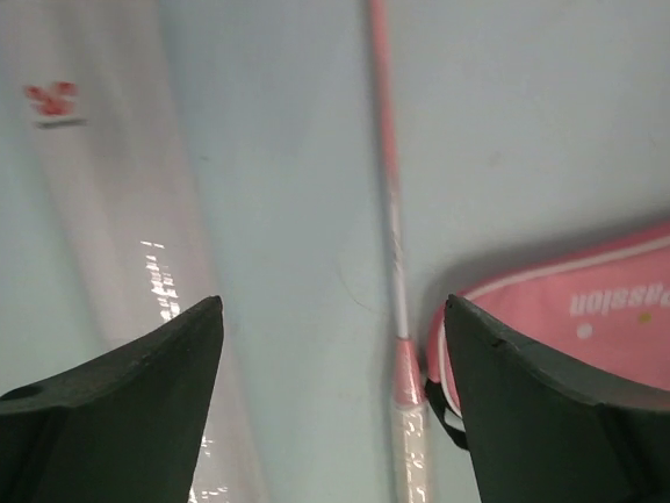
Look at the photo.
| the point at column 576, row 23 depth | 0.230 m |
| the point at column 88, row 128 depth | 0.241 m |
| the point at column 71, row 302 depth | 0.279 m |
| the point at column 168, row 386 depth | 0.101 m |
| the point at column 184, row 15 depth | 0.223 m |
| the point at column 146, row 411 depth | 0.089 m |
